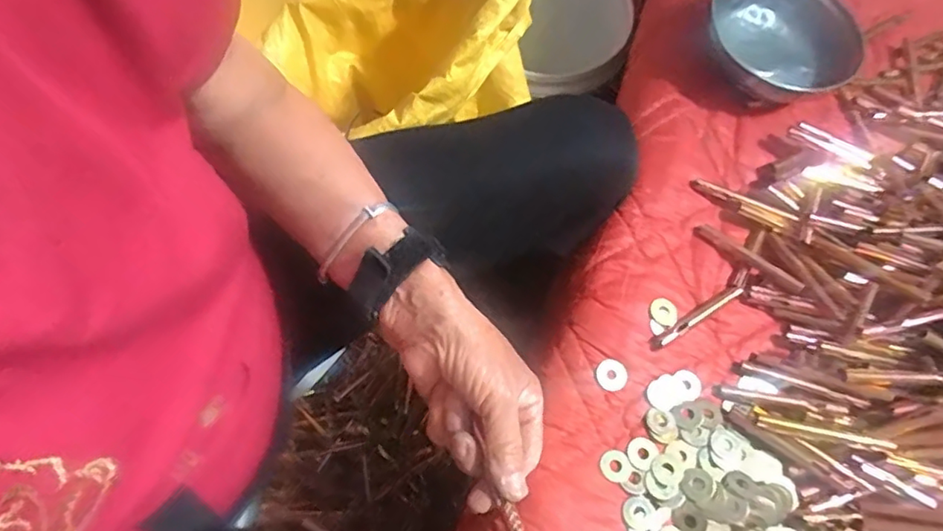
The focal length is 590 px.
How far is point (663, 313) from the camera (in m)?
0.460
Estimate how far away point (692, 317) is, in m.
0.458
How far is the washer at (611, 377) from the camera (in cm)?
44.3
